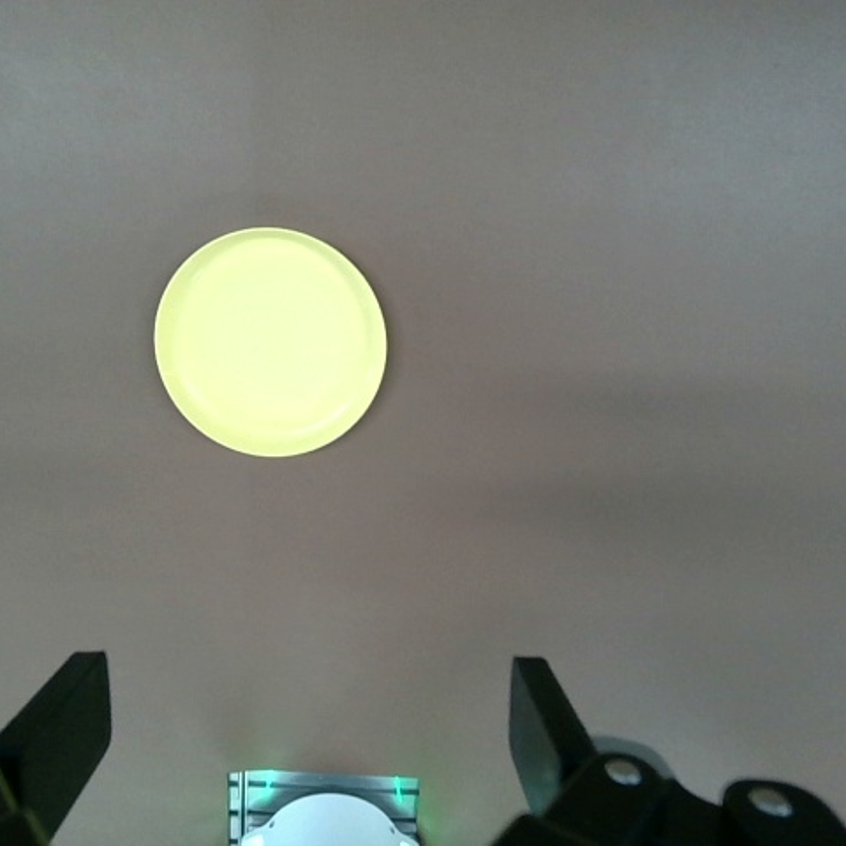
**Question:** hmm, the yellow plate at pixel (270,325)... left of my hand or right?
**Answer:** Going by the photo, left.

**Question:** What's the along-axis gap between the gripper tips and the yellow plate, in millimetres?
**Answer:** Estimated 401 mm.

**Question:** Self-check: in my camera frame, up or down to aim at the yellow plate?
**Answer:** Should be up.

